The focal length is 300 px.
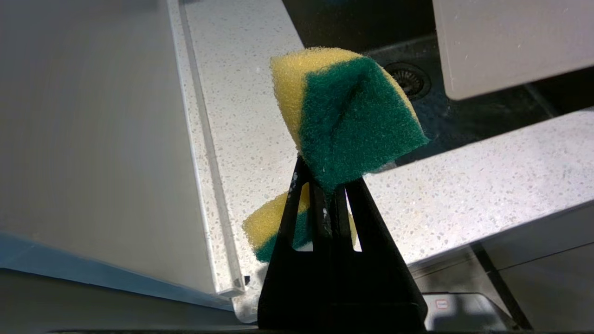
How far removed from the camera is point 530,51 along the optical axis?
0.330 metres

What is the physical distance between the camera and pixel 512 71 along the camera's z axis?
0.337 meters

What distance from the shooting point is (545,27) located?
0.326 m

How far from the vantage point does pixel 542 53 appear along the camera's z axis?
0.327 m

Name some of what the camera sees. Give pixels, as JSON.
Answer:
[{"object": "yellow-green sponge", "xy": [352, 125]}]

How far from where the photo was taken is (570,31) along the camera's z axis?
31.9 cm

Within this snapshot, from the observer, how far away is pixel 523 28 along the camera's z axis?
333 mm

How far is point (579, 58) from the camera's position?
0.319m

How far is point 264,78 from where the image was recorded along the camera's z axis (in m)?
0.413
